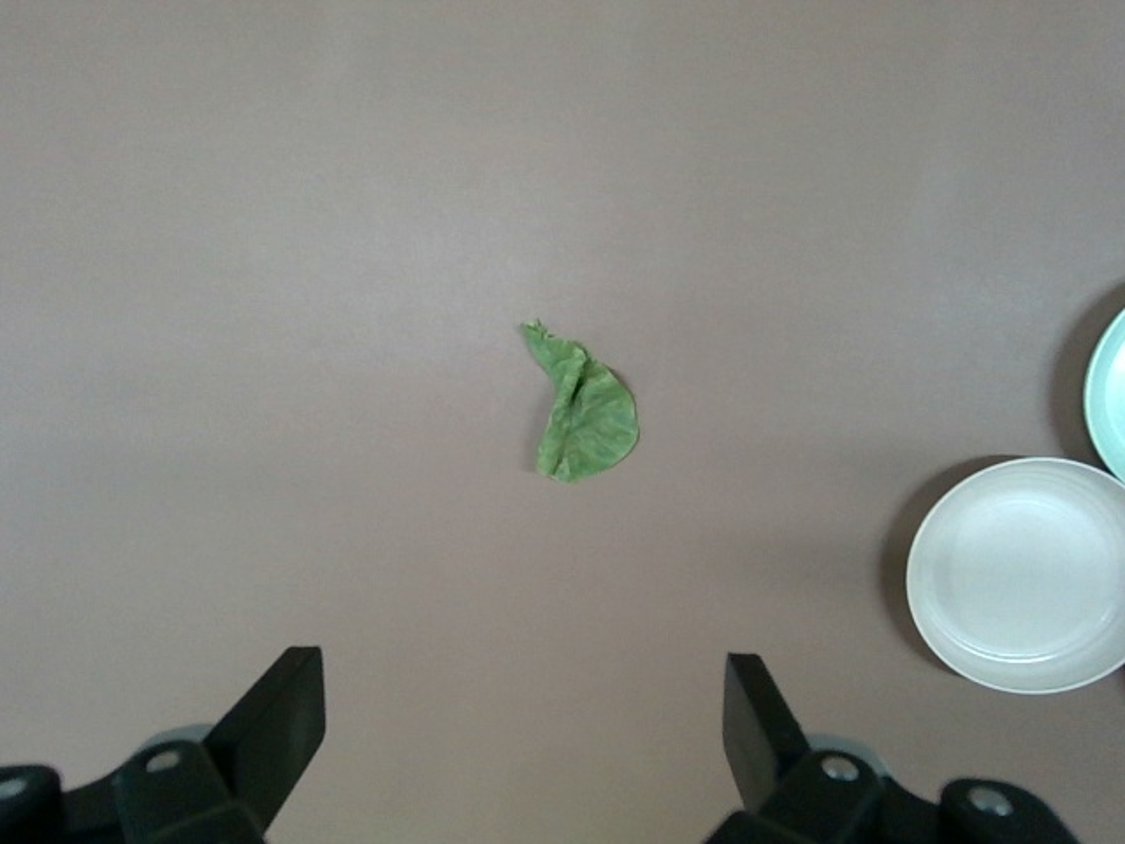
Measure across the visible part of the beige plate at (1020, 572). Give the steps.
Real span ≈ 19.7 cm
Edge pixels: (1015, 459), (1015, 693)
Apparent span = 693 - 459 = 234 px
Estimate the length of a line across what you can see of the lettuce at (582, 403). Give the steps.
Real span ≈ 11.8 cm
Edge pixels: (575, 342), (591, 475)
Apparent span = √((591 - 575)² + (475 - 342)²) = 134 px
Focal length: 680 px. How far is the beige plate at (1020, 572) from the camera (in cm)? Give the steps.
Distance = focal length · real span / apparent span = 680 · 19.7 / 234 = 57.2 cm
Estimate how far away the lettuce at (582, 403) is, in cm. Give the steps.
Distance = focal length · real span / apparent span = 680 · 11.8 / 134 = 59.9 cm
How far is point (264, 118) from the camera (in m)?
0.611
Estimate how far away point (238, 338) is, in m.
0.638
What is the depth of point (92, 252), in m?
0.646
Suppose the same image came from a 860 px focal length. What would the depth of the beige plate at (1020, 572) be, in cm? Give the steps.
Distance = focal length · real span / apparent span = 860 · 19.7 / 234 = 72.4 cm
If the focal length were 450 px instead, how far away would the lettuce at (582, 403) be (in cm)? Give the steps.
Distance = focal length · real span / apparent span = 450 · 11.8 / 134 = 39.6 cm
